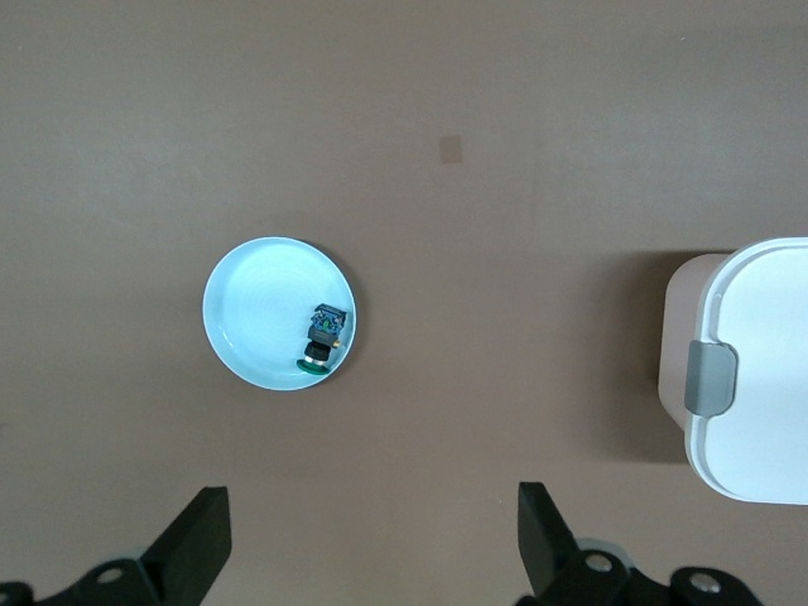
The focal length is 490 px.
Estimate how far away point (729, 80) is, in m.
0.51
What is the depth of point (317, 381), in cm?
58.1
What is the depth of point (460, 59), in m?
0.53
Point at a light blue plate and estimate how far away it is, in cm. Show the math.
Position in the image: (268, 284)
Opposite edges: (279, 237), (279, 389)
Size in pixels = 389 - 237 = 152 px
Real size ≈ 18.3 cm
Distance = focal length × real size / size in pixels = 490 × 18.3 / 152 = 59.0 cm
